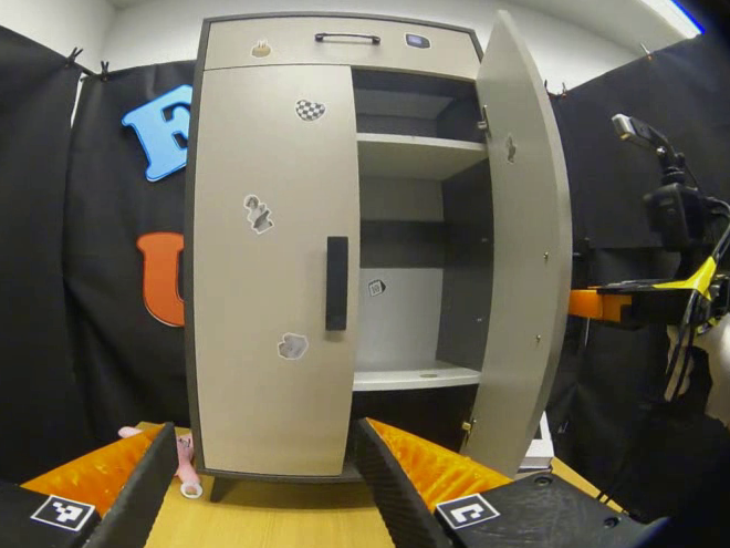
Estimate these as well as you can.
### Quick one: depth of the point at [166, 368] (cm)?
87.9 cm.

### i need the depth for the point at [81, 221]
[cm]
78.0 cm.

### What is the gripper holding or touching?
Nothing that can be seen

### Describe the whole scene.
A beige and dark grey cabinet decorated with stickers stands on a light wooden surface, with its right door open to show pale shelves. Dark fabric hangs around it, with a blue letter E and a red-orange letter U on the left. Orange and black gripper fingers reach in from the bottom, and some mounted equipment is on the right.

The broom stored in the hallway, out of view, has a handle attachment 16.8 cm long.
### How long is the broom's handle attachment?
The broom's handle attachment is 16.8 cm long.

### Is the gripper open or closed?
The gripper is open.

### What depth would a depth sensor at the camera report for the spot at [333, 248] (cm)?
48.4 cm.

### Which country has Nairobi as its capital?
Nairobi is the capital of Kenya.

